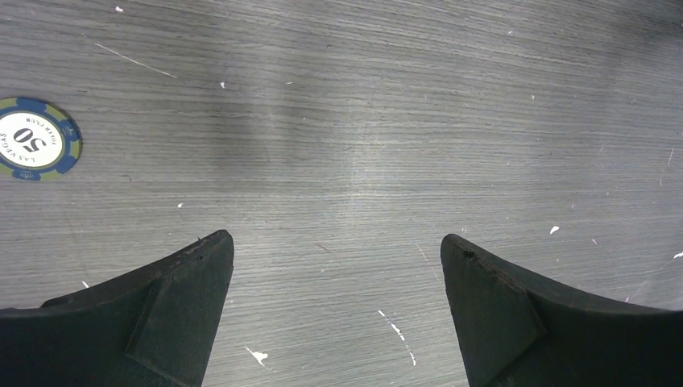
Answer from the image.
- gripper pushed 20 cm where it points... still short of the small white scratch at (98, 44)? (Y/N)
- N.
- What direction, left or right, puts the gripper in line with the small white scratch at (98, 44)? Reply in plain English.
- For alignment with the small white scratch at (98, 44), the direction of travel is left.
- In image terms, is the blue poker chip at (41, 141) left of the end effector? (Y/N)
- Y.
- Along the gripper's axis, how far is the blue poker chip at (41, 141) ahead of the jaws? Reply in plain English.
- Projected onto the approach axis, the distance from the fingertips to the blue poker chip at (41, 141) comes to 1.8 in.
